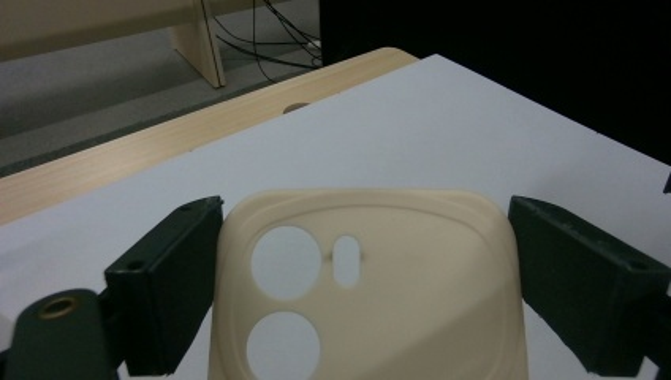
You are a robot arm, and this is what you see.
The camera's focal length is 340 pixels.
pixel column 233, row 146 distance from lens: 37.4 cm
estimated depth of pixel column 431, row 176: 35.6 cm
dist pixel column 90, row 113 to pixel column 233, row 146: 155.0 cm
